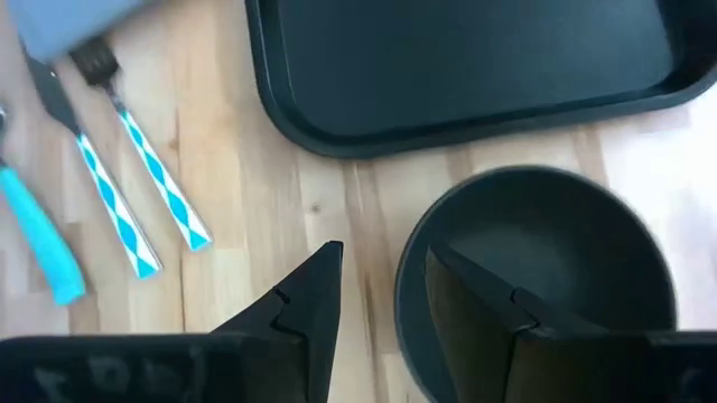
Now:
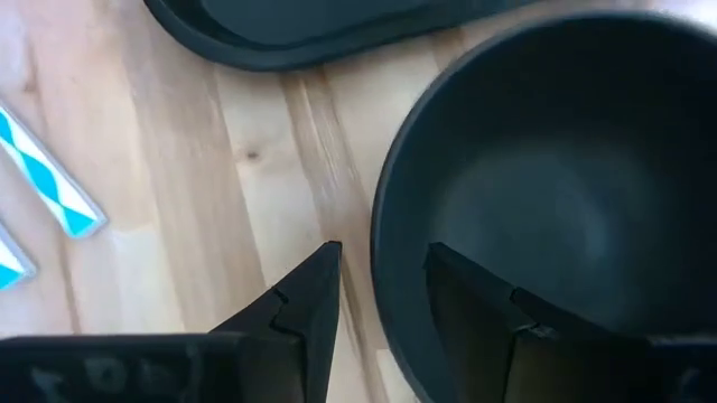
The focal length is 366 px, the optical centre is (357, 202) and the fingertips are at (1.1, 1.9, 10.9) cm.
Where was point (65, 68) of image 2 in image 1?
[198, 135]
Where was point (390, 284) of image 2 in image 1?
[404, 308]
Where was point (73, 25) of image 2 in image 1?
[207, 107]
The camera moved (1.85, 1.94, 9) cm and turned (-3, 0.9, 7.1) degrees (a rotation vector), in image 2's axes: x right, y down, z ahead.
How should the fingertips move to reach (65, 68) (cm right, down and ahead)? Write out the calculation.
Match in image 1: (198, 135)
Lens distortion: small
Corrected for the turn = (198, 135) rotated by (3, -0.9, -7.1) degrees = (181, 135)
Disparity in x = 181 − 65 = 116 px
Pixels from centre = 181 − 357 = -176 px
Depth = (focal length × move right − pixels from centre × move ahead) ÷ disparity = (366 × 1.85 − (-176) × 9) ÷ 116 = (677.1 − (-1584)) ÷ 116 = 2261.1 ÷ 116 = 19.5 cm
Right of the camera ≈ -15.8 cm
Down from the camera ≈ -7.2 cm
Offset = (right, down, depth) − fingertips = (-15.8, -7.2, 19.5) − (1.1, 1.9, 10.9) = (-16.9, -9.1, 8.6) cm
If I closed now, would that point be between the fingertips? no
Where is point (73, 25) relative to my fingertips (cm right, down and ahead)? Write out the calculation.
Match in image 1: (207, 107)
Lens distortion: small
Corrected for the turn = (207, 107) rotated by (3, -0.9, -7.1) degrees = (186, 106)
Disparity in x = 186 − 73 = 113 px
Pixels from centre = 186 − 357 = -171 px
Depth = (focal length × move right − pixels from centre × move ahead) ÷ disparity = (366 × 1.85 − (-171) × 9) ÷ 113 = (677.1 − (-1539)) ÷ 113 = 2216.1 ÷ 113 = 19.6 cm
Right of the camera ≈ -15.4 cm
Down from the camera ≈ -9.6 cm
Offset = (right, down, depth) − fingertips = (-15.4, -9.6, 19.6) − (1.1, 1.9, 10.9) = (-16.5, -11.5, 8.7) cm
If I closed now, would that point be between the fingertips? no
